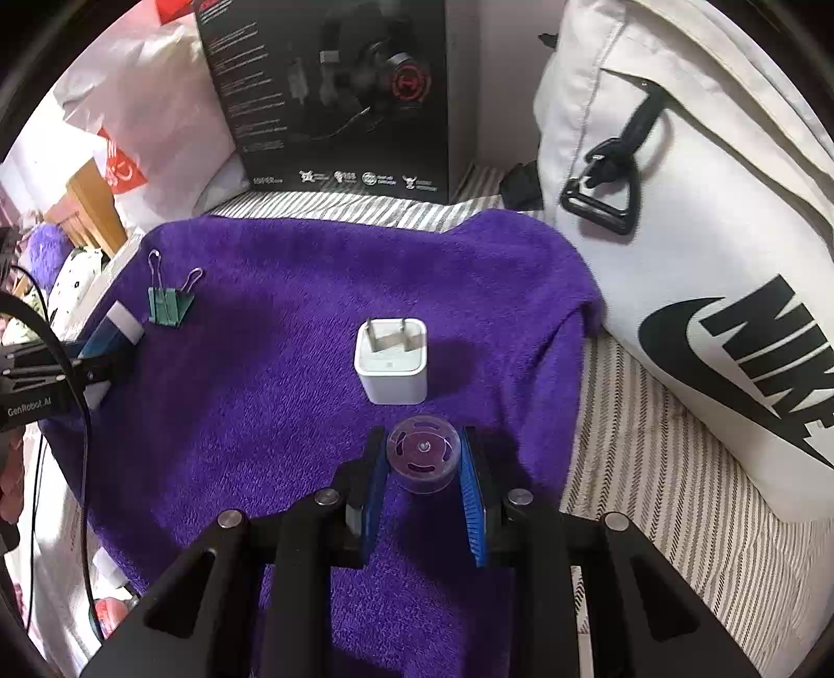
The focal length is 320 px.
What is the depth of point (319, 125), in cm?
19.0
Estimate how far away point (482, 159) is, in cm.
26.4
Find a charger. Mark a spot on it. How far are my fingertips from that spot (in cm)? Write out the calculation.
Where the fingertips would meet: at (427, 444), depth ≈ 12.9 cm
Charger: at (391, 363), depth ≈ 12.0 cm
Ahead = object depth - fingertip depth = 12.0 - 12.9 = -0.9 cm
Right of the fingertips ≈ -1.3 cm
Down from the fingertips ≈ -3.4 cm
Total distance = sqrt(ahead^2 + right^2 + down^2) = sqrt((-0.9)^2 + (-1.3)^2 + (-3.4)^2) = 3.7 cm
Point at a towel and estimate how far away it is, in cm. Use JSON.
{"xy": [271, 376], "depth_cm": 15.2}
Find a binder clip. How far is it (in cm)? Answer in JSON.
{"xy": [170, 308], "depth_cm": 17.0}
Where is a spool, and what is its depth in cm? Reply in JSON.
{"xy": [424, 452], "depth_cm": 10.9}
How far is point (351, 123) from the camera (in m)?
0.184
